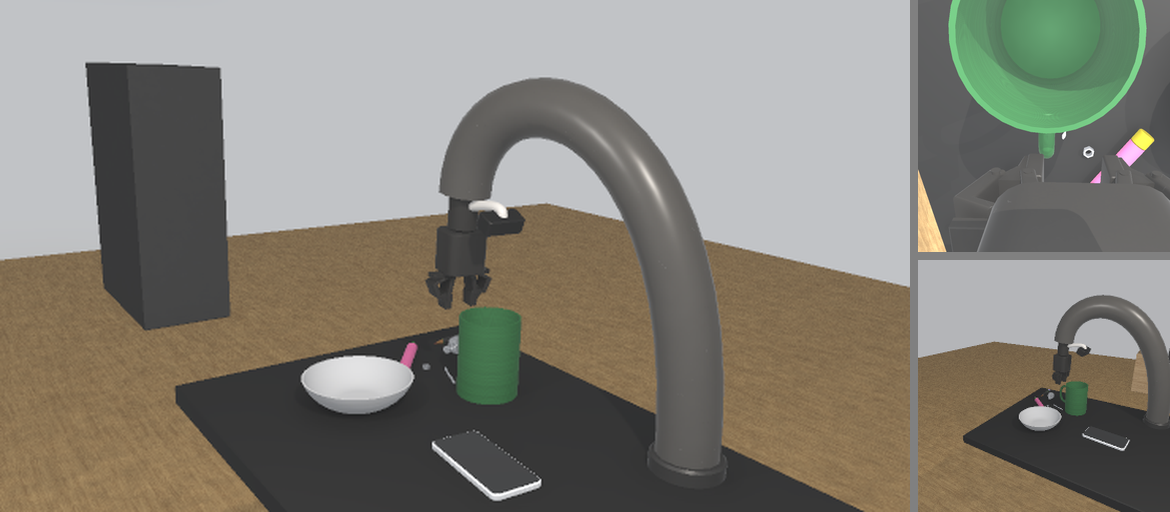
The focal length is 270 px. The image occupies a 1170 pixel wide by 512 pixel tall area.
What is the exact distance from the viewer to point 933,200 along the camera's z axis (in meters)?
0.30

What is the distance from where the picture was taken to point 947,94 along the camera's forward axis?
25.4 cm

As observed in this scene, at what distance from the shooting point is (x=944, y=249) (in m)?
1.43

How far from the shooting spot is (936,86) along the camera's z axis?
0.25 m

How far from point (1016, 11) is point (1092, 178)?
0.584ft

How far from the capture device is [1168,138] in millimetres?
263

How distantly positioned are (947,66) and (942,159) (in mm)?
97

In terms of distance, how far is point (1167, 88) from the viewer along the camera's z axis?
243mm

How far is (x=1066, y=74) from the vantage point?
238mm

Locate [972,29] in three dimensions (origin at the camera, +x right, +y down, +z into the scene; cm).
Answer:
(-3.8, -5.2, 14.6)

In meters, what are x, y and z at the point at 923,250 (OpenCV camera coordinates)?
(-0.635, 0.655, 1.441)

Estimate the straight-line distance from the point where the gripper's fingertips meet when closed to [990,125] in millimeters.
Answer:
136

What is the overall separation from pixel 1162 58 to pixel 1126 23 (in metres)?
0.11

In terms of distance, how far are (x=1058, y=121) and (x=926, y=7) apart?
16.2 centimetres

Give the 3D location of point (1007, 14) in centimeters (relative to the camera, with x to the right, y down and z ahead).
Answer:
(-3.0, -9.1, 22.1)

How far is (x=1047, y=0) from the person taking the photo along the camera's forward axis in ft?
0.71

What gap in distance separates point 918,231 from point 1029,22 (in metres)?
1.46

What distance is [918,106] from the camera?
259 mm

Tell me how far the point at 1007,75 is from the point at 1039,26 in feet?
0.19
